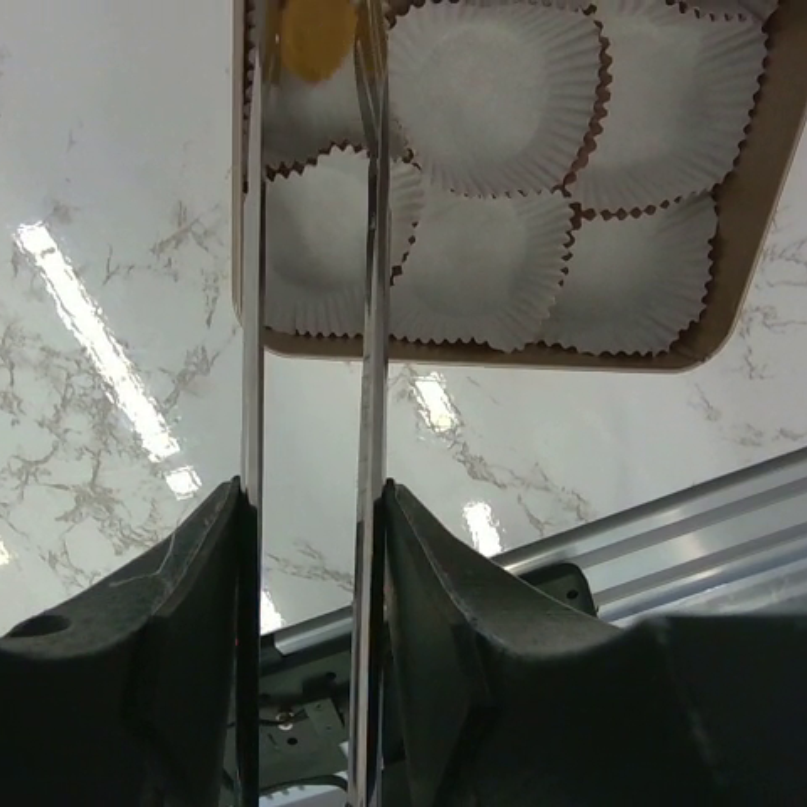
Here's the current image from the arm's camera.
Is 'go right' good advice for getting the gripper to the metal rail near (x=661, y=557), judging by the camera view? Yes
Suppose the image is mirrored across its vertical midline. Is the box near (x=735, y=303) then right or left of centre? Left
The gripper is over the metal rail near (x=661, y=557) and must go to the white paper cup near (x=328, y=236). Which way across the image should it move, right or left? Left
